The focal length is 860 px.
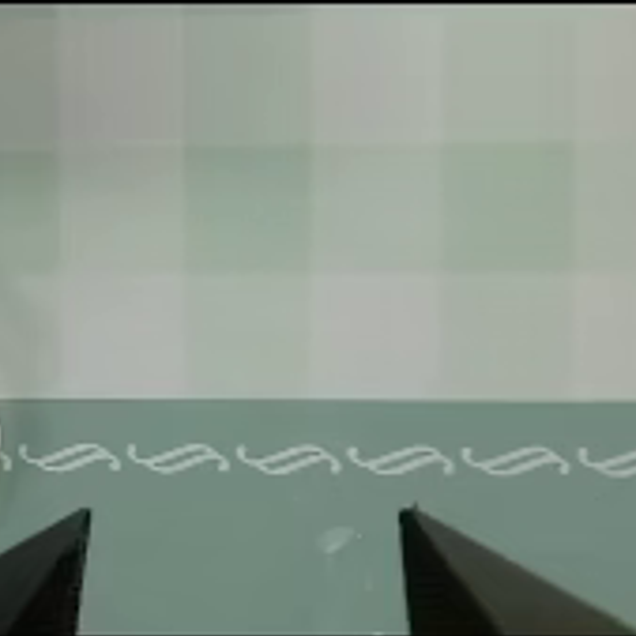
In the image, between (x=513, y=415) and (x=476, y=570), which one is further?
(x=513, y=415)

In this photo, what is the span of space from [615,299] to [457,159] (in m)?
0.065

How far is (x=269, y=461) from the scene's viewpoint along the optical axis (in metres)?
0.276

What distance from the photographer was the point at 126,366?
0.277 m

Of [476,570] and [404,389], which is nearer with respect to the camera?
[476,570]

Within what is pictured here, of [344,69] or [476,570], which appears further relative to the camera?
[344,69]

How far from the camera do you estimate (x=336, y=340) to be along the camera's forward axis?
0.278 m

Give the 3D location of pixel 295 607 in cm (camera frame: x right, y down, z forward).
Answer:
(-0.7, 9.4, 27.5)

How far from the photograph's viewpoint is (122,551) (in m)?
0.275

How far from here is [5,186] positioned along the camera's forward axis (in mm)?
277

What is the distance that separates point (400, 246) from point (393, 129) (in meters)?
0.037

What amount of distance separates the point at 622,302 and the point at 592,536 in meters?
0.074

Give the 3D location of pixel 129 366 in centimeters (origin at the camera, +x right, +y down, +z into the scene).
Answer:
(-6.1, 1.6, 27.7)

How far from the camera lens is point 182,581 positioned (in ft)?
0.902

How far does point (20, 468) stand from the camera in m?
0.275

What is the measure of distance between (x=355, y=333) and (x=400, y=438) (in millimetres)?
37

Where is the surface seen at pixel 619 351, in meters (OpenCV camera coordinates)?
(0.093, 0.011, 0.278)

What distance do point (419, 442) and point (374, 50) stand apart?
12.4 cm

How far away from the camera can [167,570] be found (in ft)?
0.902

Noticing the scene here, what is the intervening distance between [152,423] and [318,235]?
81mm

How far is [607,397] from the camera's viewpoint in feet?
0.912
